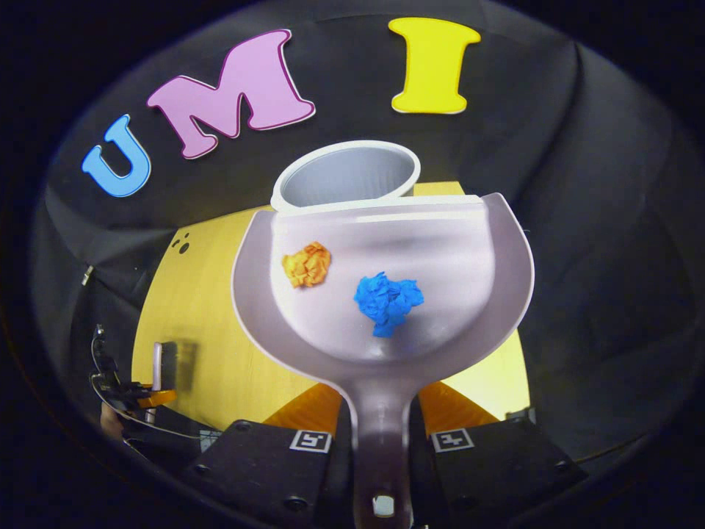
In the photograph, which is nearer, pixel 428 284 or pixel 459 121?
pixel 428 284

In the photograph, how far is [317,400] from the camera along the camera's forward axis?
0.330 ft

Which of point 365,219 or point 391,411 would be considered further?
point 365,219

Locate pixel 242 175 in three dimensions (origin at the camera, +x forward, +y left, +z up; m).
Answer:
(0.510, 0.283, 0.252)

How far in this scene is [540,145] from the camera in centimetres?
39.7

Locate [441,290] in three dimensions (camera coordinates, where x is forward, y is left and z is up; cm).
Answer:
(15.2, -6.1, -2.0)

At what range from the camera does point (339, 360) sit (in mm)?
142

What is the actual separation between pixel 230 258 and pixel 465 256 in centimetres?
53.0

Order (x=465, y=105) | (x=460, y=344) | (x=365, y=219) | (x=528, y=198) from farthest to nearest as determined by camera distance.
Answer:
(x=528, y=198) → (x=465, y=105) → (x=365, y=219) → (x=460, y=344)

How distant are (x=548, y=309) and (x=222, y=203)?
103.7cm

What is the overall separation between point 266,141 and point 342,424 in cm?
54.8

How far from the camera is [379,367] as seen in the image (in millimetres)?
134

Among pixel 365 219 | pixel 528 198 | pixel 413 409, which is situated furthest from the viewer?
pixel 528 198

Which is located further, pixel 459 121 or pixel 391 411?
pixel 459 121

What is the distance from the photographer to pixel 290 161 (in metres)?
0.497

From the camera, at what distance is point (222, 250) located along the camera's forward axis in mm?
549

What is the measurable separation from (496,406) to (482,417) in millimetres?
318

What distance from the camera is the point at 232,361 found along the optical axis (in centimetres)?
37.5

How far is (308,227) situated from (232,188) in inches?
19.91

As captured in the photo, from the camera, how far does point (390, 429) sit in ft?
0.266

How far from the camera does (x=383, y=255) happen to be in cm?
17.0

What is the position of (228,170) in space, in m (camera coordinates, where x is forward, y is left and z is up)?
(0.480, 0.312, 0.263)

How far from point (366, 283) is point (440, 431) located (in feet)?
0.383
